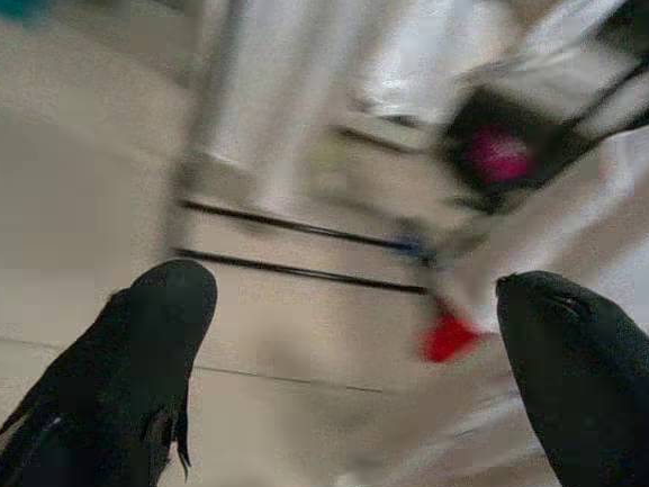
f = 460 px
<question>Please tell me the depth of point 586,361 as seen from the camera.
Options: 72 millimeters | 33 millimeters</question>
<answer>72 millimeters</answer>
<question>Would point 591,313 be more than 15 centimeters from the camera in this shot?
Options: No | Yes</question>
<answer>No</answer>
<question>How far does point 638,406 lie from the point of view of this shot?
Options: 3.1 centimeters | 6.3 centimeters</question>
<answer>6.3 centimeters</answer>
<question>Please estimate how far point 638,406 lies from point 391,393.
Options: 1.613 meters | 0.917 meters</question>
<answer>0.917 meters</answer>
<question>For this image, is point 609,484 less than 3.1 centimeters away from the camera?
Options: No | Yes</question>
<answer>No</answer>
